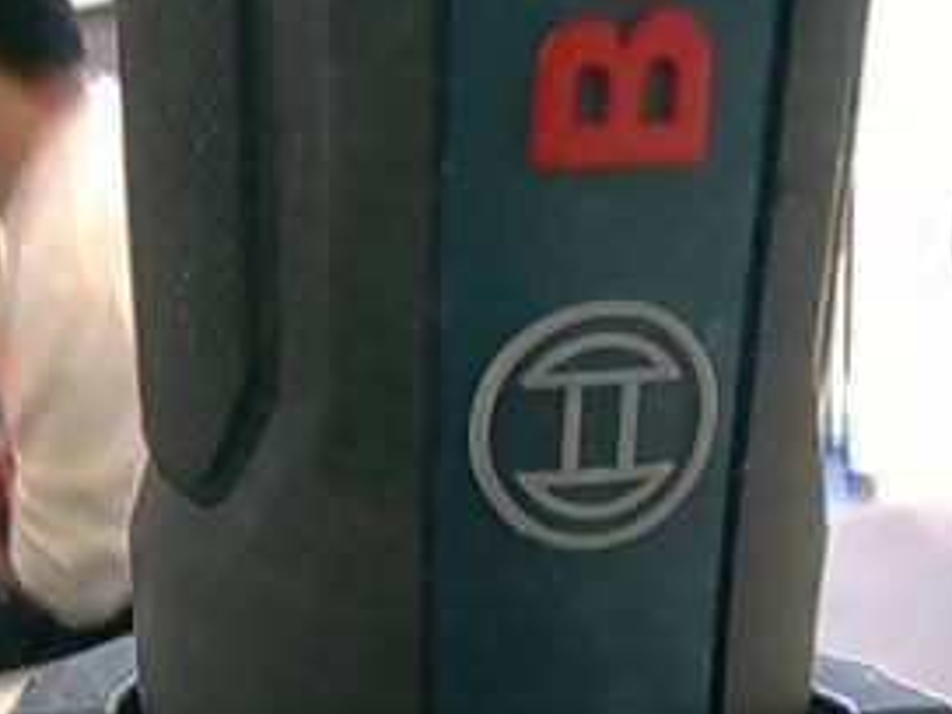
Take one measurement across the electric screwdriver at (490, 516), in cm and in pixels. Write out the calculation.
True span ≈ 3.4 cm
Endpoints: (138, 516), (820, 516)
Span in the image = 820 - 138 = 682 px
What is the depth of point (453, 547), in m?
0.06
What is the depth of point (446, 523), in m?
0.06
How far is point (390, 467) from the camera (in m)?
0.06
